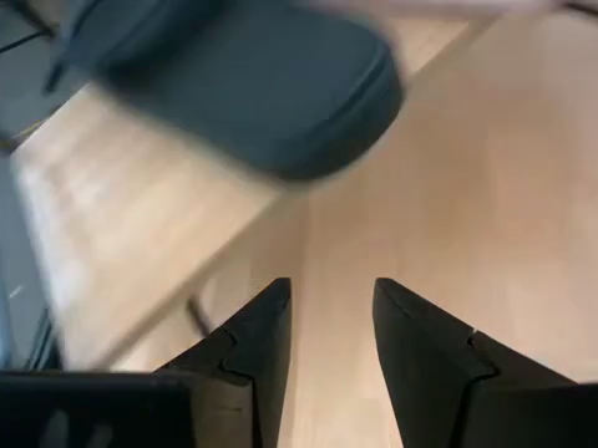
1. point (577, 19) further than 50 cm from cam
No
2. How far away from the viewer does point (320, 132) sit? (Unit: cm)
14.2 cm
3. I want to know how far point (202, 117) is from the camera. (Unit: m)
0.176 m
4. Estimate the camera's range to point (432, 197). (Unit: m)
0.307 m
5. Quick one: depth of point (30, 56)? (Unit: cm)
293.9 cm
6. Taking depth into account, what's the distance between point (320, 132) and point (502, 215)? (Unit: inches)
7.6 in
